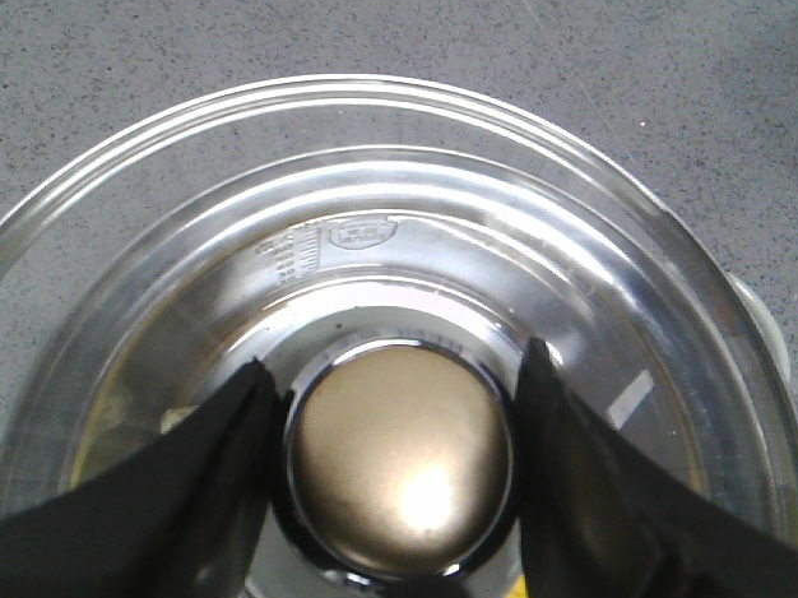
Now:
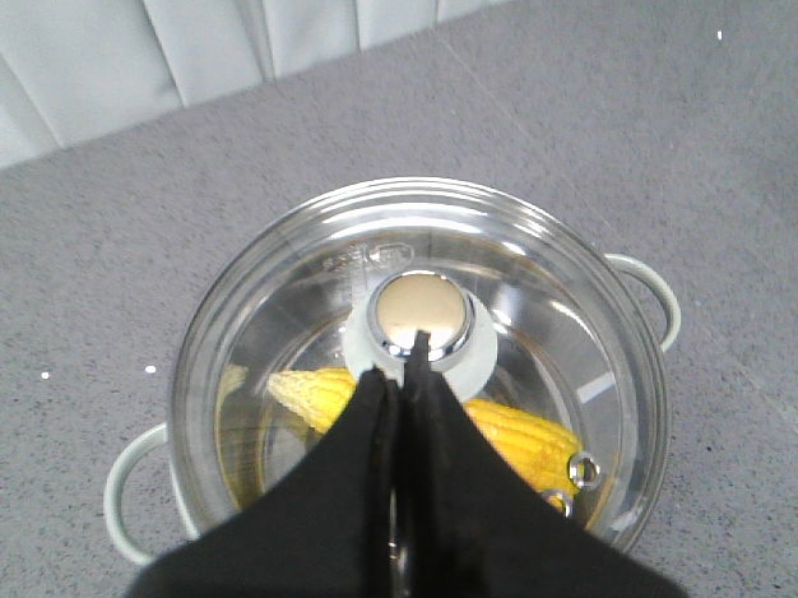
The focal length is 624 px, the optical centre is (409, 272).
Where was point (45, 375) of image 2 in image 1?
out of view
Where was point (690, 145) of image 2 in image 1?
[739, 56]
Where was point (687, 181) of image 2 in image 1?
[733, 107]
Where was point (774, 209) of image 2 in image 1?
out of view
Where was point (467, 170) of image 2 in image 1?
[454, 65]
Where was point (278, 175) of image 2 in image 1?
[184, 48]
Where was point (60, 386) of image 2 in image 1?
out of view
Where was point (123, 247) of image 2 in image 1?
out of view
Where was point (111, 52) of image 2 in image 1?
out of view
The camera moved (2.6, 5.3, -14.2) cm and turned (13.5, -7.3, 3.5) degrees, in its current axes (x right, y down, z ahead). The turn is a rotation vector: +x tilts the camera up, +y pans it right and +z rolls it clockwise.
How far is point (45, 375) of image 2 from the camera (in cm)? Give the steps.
In image 1: out of view, so can't triangulate
Depth ≈ 46.1 cm
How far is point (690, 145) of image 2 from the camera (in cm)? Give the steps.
In image 1: (739, 56)
Lens distortion: small
Without the rotation = (739, 56) rotated by (-13.5, 7.3, -3.5) degrees = (816, 179)
Shift in x = 816 - 690 = 126 px
Pixels from centre = 816 - 409 = 407 px
Depth = (focal length · move right - pixels from centre · move ahead) / shift = (624 · 2.6 - 407 · (-14.2)) / 126 = (1622.4 - (-5779.4)) / 126 = 7401.8 / 126 = 58.7 cm
